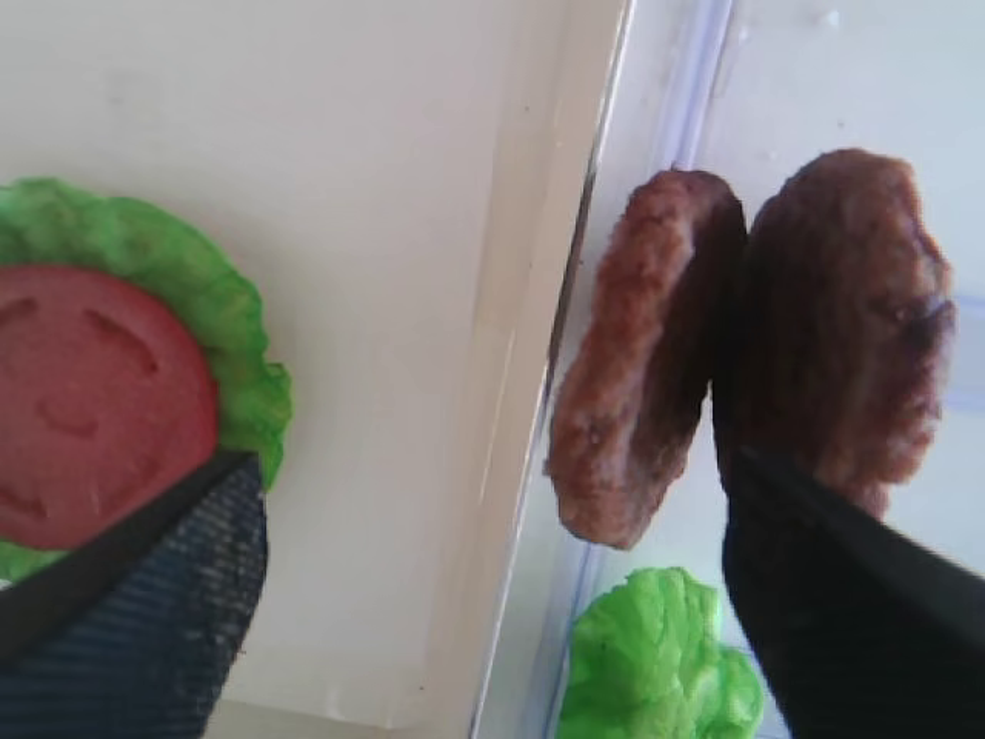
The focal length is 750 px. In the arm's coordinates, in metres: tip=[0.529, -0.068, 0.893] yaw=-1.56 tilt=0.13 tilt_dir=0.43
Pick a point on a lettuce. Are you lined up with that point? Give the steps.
Lettuce: pixel (53, 224)
Spot straight below the gripper: (511, 337)
Error right in the image ≈ -0.121 m
Error up in the image ≈ 0.034 m
Image right, in the arm's axes = (cos(yaw), sin(yaw)) = (cos(-1.56), sin(-1.56)) = (0.011, -1.000)
Image up, in the arm's axes = (-sin(yaw), cos(yaw)) = (1.000, 0.011)
Move = error right × image right + error up × image up = -0.121 × (0.011, -1.000) + 0.034 × (1.000, 0.011) = (0.033, 0.121) m
Target = tip + move = (0.529, -0.068) + (0.033, 0.121) = (0.562, 0.053) m
Length of the move = √(0.033² + 0.121²) = 0.125 m
Lined up (within 0.02 m)? 0.125 ≥ 0.02, so no
